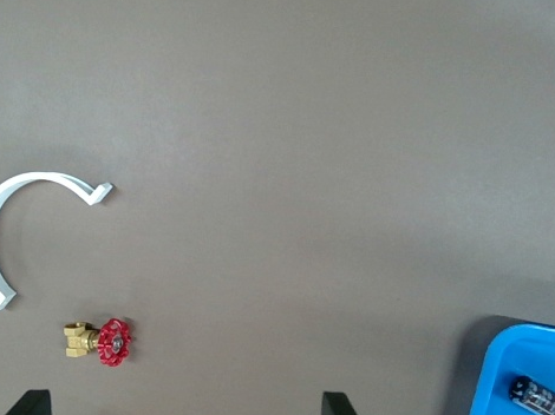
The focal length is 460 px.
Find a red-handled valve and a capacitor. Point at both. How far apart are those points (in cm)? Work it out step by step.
Red-handled valve: at (103, 342), depth ≈ 48.4 cm
Capacitor: at (539, 400), depth ≈ 45.0 cm
Gap in the image plane ≈ 44.2 cm
Depth gap = 48.4 - 45.0 = 3.4 cm
Distance = √(gap in the image plane² + depth gap²) = √(44.2² + 3.4²) = 44.3 cm
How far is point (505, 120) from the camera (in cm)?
45.3
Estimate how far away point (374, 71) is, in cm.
46.1
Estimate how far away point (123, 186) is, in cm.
50.7
